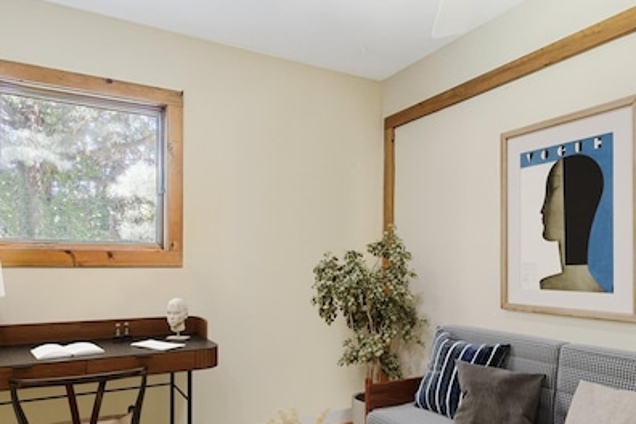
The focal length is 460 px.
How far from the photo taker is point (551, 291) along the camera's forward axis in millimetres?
2763

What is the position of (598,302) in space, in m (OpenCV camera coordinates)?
(1.51, 0.50, 2.53)

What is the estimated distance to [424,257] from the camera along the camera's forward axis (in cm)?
369

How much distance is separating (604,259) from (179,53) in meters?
3.00

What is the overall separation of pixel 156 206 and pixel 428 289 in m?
2.15

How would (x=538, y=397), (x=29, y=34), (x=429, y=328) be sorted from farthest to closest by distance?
(x=429, y=328)
(x=29, y=34)
(x=538, y=397)

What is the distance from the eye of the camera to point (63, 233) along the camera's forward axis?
115 inches

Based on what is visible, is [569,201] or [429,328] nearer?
[569,201]

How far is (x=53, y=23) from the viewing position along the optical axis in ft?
9.79

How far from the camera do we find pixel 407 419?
8.61 ft

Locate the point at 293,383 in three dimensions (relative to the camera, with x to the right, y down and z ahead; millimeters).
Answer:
(-203, 1381, 3571)

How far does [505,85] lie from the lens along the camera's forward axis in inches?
125

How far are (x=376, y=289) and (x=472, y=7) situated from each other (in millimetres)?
1890

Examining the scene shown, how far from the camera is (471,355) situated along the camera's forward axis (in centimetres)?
271

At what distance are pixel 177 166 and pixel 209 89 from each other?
2.10 feet

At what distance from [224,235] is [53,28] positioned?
1702 mm

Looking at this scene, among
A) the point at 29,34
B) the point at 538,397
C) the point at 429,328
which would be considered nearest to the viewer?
the point at 538,397

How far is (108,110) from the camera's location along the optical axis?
124 inches

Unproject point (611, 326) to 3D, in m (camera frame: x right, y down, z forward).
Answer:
(1.56, 0.62, 2.48)

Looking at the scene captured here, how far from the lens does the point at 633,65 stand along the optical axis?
99.9 inches

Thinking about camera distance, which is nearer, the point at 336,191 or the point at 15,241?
the point at 15,241

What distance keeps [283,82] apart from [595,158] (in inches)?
88.5
